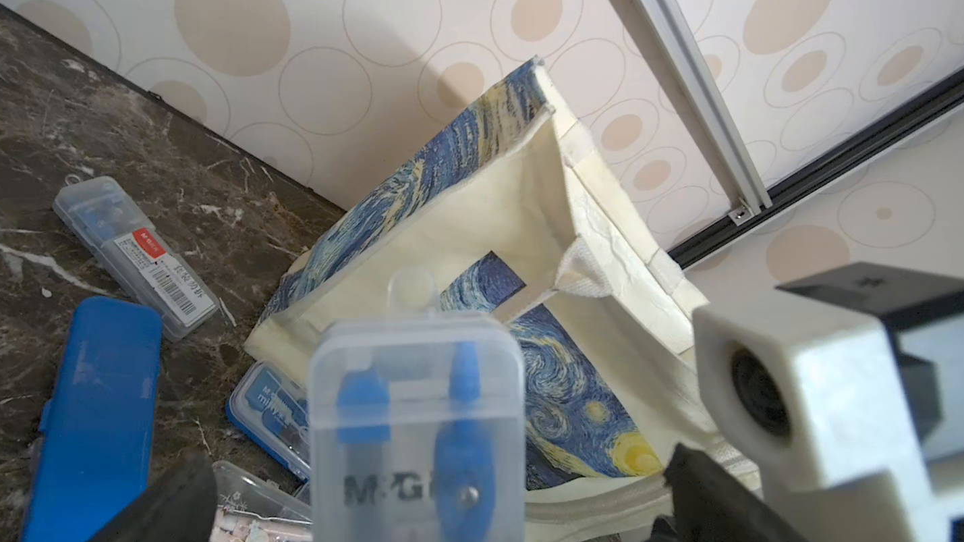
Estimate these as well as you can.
**To get my fingers lined up with the plain blue case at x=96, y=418, which way and how far do I move sideways?
Options: 0.192 m left | 0.192 m right**
0.192 m left

**To center the gripper on the canvas bag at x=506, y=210, go left or right?
Options: left | right**
right

**The canvas bag: still ahead of the fingertips after they advance 0.4 m in the direction they face?
Options: No | Yes**
No

**Would moving the gripper 0.3 m in its pointing direction leave it still before the plain blue case?
Options: No | Yes**
No

